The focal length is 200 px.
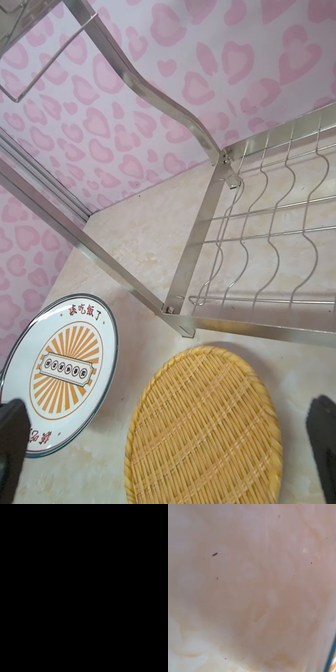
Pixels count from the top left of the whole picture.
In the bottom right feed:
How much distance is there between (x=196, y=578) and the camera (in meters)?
0.149

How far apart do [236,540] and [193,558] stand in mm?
35

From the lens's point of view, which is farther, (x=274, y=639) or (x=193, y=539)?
(x=274, y=639)

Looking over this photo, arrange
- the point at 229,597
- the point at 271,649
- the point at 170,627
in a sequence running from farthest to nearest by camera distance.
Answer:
1. the point at 271,649
2. the point at 229,597
3. the point at 170,627

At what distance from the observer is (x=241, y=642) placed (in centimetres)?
16.7

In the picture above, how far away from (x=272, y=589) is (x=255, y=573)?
22mm

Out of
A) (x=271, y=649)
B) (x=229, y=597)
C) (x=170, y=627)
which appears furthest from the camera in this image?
(x=271, y=649)

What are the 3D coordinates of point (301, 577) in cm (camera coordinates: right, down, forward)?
(5.3, -1.0, 20.3)

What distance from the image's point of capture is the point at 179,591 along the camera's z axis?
0.144 metres

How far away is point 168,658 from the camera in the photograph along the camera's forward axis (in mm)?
141

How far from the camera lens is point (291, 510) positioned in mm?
193

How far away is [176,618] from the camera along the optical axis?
143 millimetres

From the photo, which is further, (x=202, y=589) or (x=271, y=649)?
(x=271, y=649)

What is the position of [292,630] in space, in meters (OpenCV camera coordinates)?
(0.042, 0.041, 0.199)

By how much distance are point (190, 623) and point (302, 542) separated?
0.127 meters

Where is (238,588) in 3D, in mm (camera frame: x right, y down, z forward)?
(-9, 1, 166)

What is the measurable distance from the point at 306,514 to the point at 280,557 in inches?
2.16

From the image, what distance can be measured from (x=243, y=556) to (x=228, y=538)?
0.017 metres

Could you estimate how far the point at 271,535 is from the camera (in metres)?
0.181

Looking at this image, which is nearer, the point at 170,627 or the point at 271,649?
the point at 170,627

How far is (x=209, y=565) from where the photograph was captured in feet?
0.503

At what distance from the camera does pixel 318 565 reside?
218 mm
